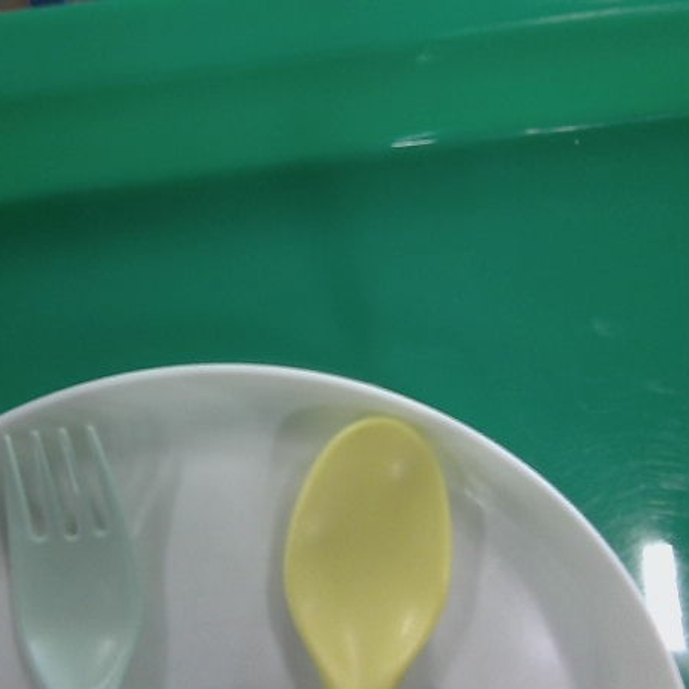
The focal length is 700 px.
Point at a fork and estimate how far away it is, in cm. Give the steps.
Location: (75, 609)
Opposite edges: (10, 585), (136, 570)
Size in pixels = sqrt((136 - 10)**2 + (585 - 570)**2) = 127 px
Physical size ~ 2.5 cm
Distance = focal length * physical size / size in pixels = 700 * 2.5 / 127 = 13.8 cm
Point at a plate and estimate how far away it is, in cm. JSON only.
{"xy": [220, 440], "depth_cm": 14.6}
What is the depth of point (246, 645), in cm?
14.9
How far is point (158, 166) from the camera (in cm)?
14.7
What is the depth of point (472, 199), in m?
0.15
